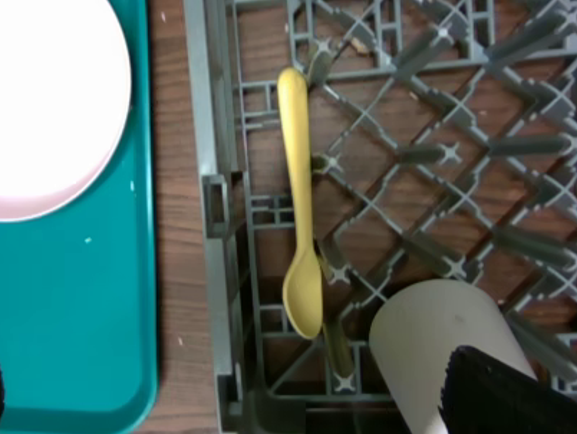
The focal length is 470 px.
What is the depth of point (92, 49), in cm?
31.6
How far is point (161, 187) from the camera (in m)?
0.321
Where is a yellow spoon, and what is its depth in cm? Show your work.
Position in the image: (303, 302)
Opposite edges: (296, 70), (303, 336)
Size in pixels = sqrt((303 - 296)^2 + (336 - 70)^2) = 266 px
True size: about 14.9 cm
Distance = focal length * true size / size in pixels = 470 * 14.9 / 266 = 26.3 cm
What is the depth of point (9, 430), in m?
0.337
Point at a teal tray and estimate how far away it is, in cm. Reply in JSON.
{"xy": [39, 286], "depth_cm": 34.0}
